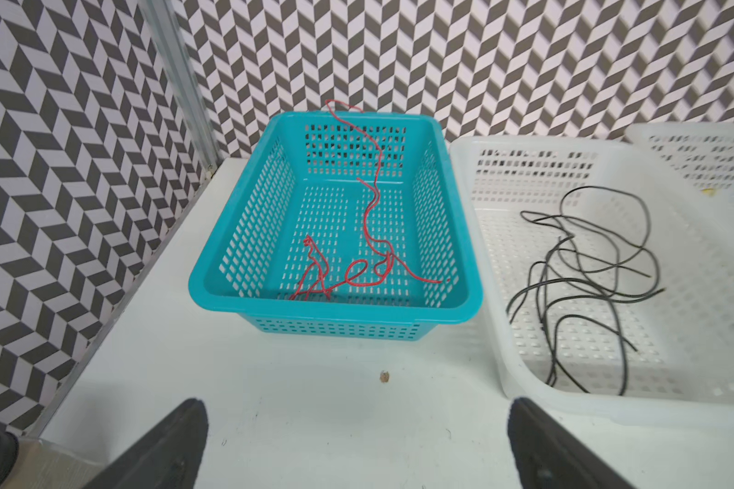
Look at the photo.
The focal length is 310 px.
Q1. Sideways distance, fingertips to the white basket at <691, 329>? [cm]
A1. right 36.7 cm

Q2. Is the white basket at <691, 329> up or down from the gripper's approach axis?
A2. down

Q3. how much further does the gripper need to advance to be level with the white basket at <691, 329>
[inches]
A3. 7.3 in

